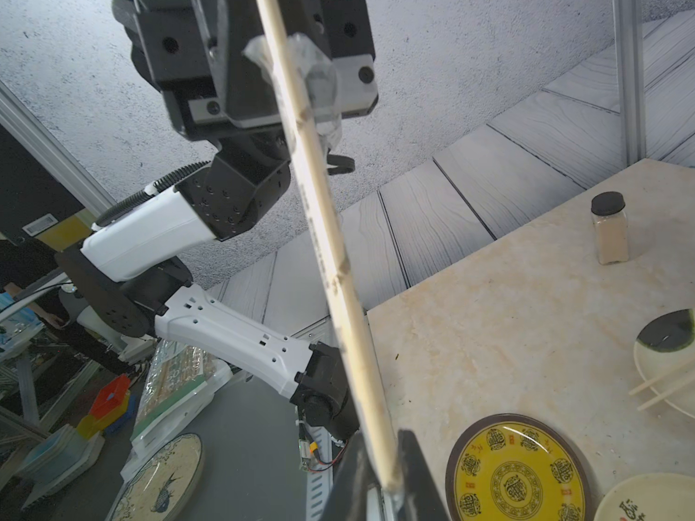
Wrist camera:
Operator: Robot, how far forward along the gripper's axis is the small plate @ (660, 494) from your fingertips? Tell me briefly.
Robot: I'd say 4.3 inches.
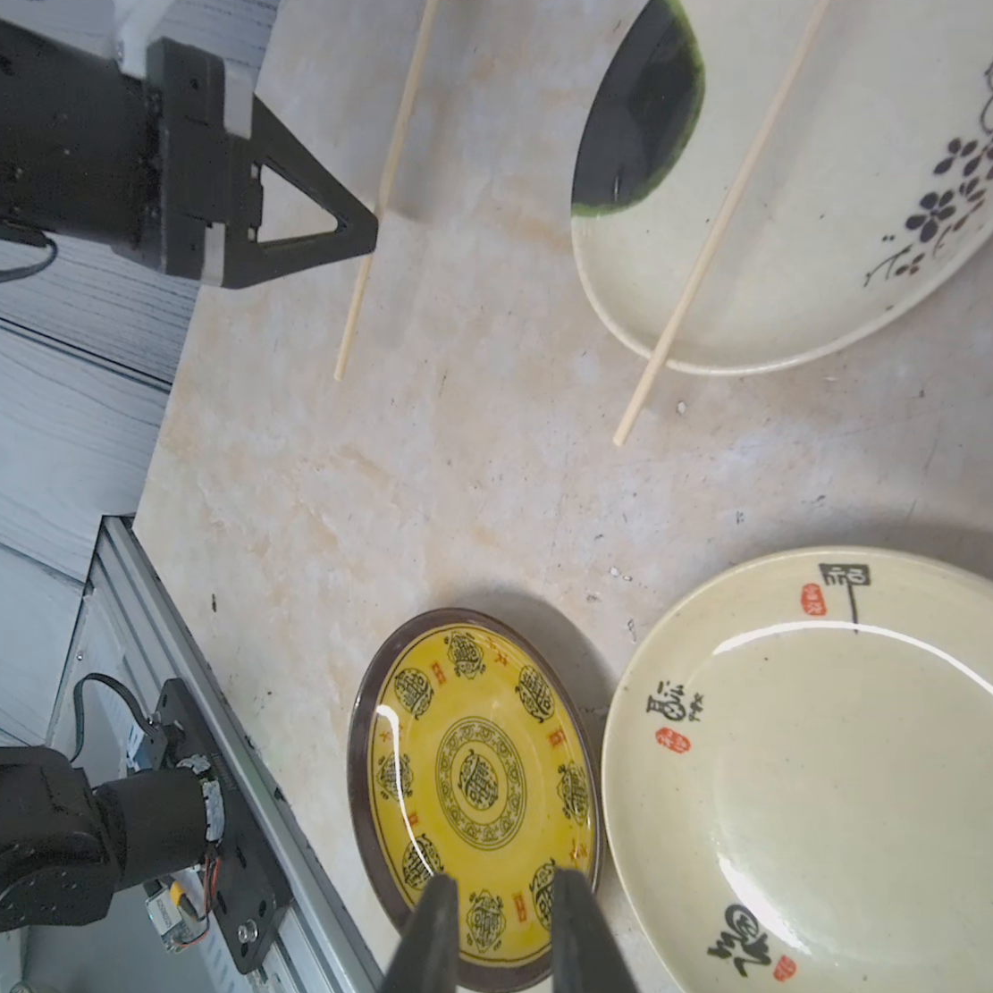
Operator: Robot, how far forward along the gripper's axis is the cream plate @ (914, 837) from your fingertips? Tell me briefly.
Robot: I'd say 2.3 inches.
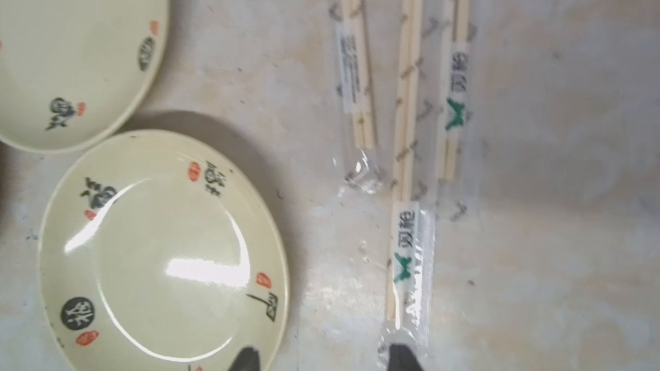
Operator: Robot, how far forward along the gripper's axis is the cream plate @ (163, 271) from your fingertips? Tell me briefly.
Robot: I'd say 3.8 inches.
